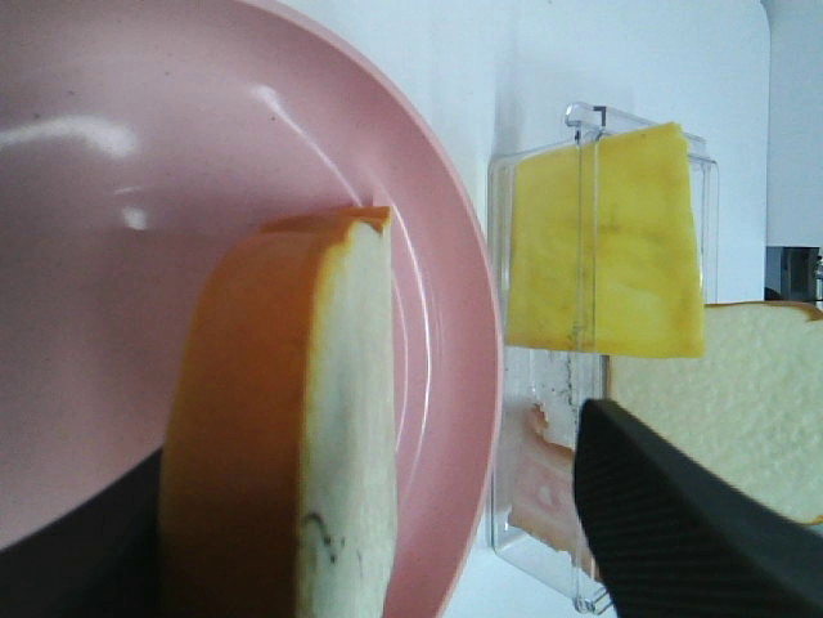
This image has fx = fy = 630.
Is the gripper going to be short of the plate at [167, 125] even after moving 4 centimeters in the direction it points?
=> Yes.
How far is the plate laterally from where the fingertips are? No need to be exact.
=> Left 6 centimeters.
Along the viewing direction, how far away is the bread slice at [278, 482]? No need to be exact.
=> 7 centimeters.
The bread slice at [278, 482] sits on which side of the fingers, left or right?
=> Left.
